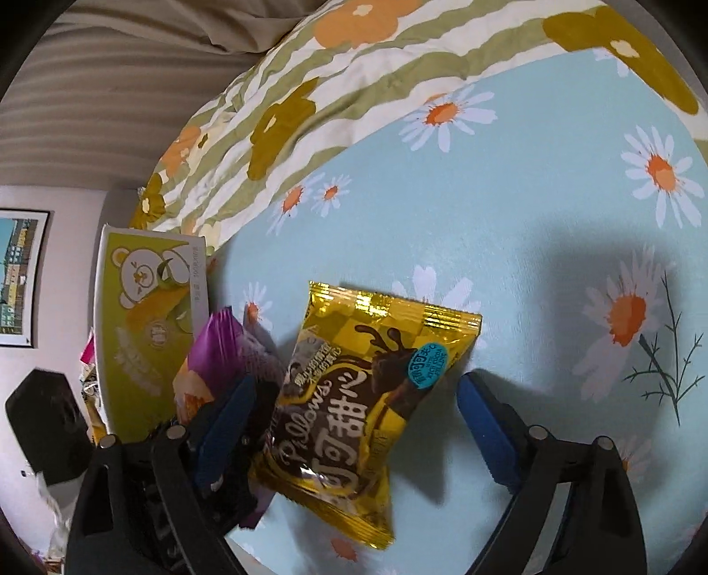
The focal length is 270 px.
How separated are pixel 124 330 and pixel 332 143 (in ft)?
1.25

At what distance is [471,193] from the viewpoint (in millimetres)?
106

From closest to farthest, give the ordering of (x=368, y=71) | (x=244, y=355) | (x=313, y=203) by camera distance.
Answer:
(x=244, y=355) < (x=313, y=203) < (x=368, y=71)

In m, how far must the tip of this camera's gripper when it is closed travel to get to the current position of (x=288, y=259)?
0.09

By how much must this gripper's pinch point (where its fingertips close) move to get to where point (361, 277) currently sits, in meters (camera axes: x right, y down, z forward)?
(0.003, -0.049, 0.011)

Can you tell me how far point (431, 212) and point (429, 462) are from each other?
0.12m

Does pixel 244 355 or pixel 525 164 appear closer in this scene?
pixel 525 164

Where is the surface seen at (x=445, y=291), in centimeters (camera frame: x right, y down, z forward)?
(4.0, -0.4, 11.3)

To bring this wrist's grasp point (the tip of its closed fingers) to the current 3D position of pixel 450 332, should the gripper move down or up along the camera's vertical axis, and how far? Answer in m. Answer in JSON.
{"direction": "up", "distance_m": 0.024}

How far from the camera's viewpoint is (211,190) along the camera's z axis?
2.221 ft

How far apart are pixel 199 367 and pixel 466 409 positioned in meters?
0.12

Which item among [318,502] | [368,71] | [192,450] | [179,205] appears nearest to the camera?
[192,450]

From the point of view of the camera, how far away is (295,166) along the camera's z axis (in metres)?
0.42

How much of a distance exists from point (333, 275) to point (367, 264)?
0.02 metres

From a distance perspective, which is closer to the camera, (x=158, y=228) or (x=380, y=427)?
(x=380, y=427)

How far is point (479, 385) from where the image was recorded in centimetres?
8.9

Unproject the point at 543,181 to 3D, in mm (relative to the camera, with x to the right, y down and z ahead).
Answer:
(79, -50, 85)

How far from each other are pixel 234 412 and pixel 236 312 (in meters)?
0.14

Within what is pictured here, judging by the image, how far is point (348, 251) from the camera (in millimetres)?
147

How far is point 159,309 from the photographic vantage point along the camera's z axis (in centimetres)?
18.0

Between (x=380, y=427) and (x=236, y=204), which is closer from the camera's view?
(x=380, y=427)

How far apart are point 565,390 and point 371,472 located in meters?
0.08

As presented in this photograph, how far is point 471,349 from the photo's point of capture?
0.347 ft

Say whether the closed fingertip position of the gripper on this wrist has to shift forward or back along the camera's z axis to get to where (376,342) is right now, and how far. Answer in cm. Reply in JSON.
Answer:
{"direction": "back", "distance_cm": 2.0}

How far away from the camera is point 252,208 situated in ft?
1.71

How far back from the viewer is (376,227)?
13.6 centimetres

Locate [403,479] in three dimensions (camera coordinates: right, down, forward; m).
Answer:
(0.026, 0.095, 0.120)
